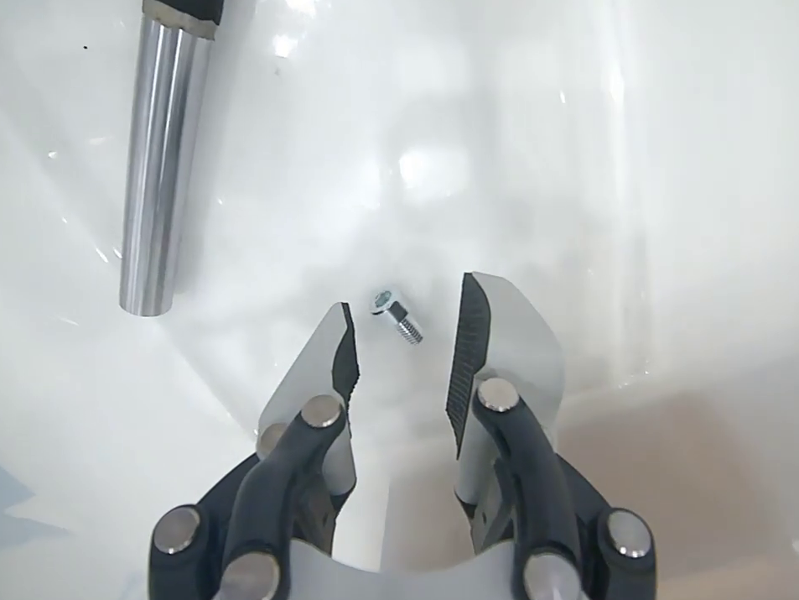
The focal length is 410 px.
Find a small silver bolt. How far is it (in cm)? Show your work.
Location: (394, 313)
Opposite edges: (375, 296), (422, 334)
Span in the image = sqrt((422 - 375)^2 + (334 - 296)^2) = 60 px
Physical span: about 2.2 cm
Depth = focal length * physical span / span in the image = 410 * 2.2 / 60 = 15.0 cm
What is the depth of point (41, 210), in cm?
13.6
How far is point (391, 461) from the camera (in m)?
0.178
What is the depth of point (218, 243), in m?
0.138
